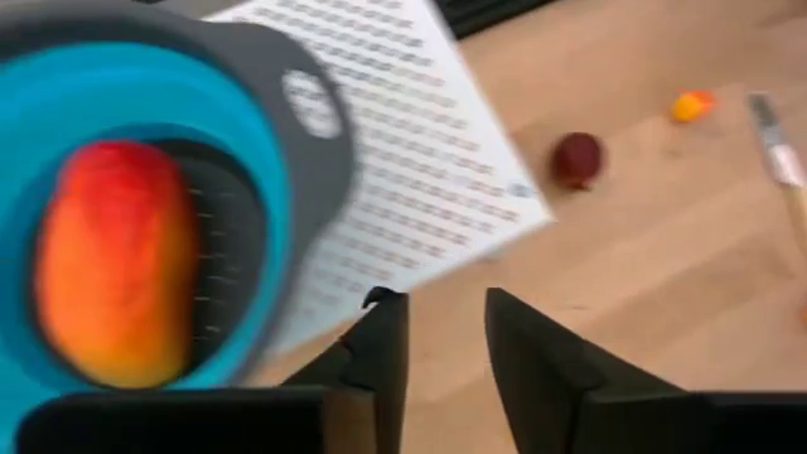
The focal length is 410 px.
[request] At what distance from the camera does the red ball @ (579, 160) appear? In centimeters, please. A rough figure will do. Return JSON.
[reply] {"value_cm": 35}
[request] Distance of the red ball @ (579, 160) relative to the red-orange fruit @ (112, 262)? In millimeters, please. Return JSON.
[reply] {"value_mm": 335}
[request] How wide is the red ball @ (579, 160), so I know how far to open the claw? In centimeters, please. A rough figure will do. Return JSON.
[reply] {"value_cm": 5}
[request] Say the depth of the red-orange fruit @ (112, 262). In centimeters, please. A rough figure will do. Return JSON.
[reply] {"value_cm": 18}
